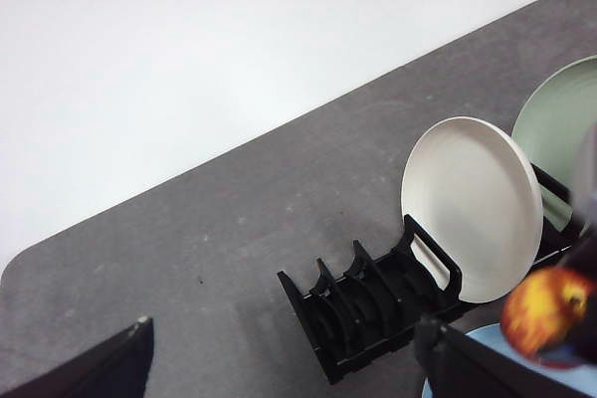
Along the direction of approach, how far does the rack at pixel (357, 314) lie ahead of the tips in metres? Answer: 0.355 m
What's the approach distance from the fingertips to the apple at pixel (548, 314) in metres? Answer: 0.120 m
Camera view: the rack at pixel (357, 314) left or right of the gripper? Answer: Right
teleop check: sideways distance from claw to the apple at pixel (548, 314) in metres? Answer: Right by 0.154 m
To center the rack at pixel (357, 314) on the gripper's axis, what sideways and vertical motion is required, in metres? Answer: Right by 0.085 m, down by 0.199 m
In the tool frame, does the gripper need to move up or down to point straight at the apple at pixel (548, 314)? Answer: Down
